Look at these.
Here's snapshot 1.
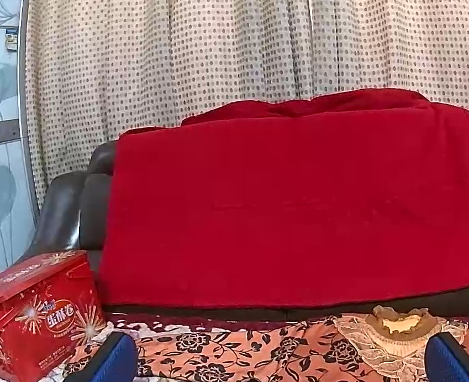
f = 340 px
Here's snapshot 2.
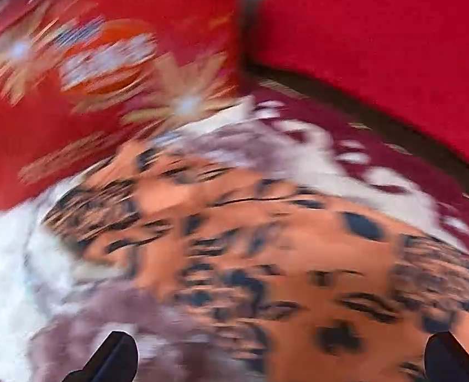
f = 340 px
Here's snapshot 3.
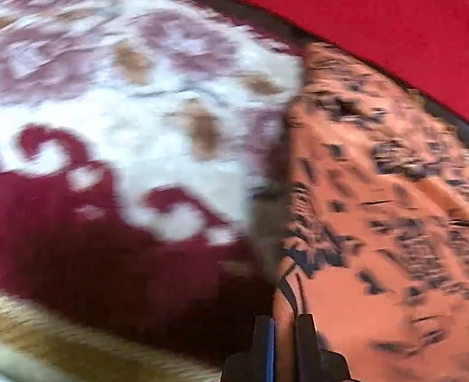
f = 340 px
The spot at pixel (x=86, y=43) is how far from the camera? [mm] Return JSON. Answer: {"value_mm": 272}
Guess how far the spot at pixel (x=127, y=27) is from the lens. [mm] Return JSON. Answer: {"value_mm": 311}
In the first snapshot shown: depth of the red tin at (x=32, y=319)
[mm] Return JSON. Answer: {"value_mm": 557}
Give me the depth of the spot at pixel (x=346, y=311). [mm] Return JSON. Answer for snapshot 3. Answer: {"value_mm": 194}
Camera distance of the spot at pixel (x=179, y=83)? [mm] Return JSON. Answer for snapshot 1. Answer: {"value_mm": 1151}
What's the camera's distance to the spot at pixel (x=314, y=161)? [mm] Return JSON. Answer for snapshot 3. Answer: {"value_mm": 276}
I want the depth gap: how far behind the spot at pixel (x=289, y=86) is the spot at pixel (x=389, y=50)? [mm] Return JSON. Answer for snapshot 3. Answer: {"value_mm": 128}
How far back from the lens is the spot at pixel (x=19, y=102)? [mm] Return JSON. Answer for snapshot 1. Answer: {"value_mm": 1212}
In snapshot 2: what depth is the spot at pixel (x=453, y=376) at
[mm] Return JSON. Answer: {"value_mm": 71}
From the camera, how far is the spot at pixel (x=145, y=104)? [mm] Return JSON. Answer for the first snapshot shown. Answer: {"value_mm": 1191}
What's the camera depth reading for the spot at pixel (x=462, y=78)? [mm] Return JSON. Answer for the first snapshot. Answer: {"value_mm": 920}
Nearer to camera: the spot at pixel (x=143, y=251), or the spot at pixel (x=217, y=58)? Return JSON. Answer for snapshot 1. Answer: {"value": "spot at pixel (x=143, y=251)"}
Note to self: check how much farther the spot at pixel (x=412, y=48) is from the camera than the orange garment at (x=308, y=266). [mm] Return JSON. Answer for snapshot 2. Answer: {"value_mm": 106}
